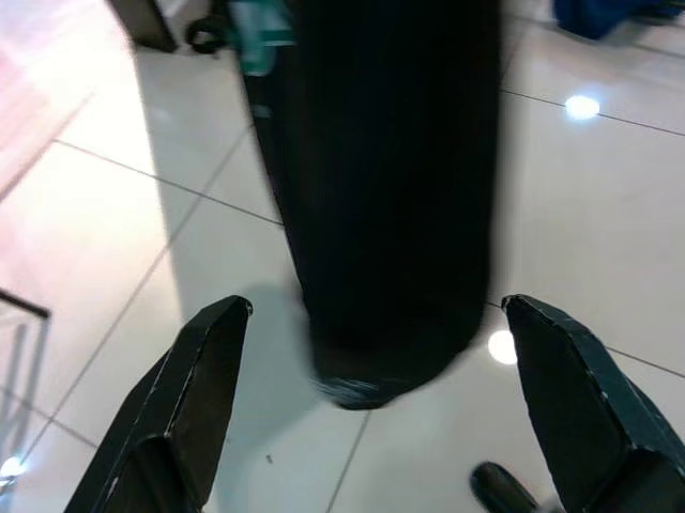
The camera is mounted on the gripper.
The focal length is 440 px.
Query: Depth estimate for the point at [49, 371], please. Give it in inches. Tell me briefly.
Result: I'd estimate 33.7 inches.
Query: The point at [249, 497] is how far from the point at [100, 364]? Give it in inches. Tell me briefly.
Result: Around 15.4 inches, point to point.
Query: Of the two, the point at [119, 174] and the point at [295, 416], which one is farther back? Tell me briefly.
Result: the point at [119, 174]
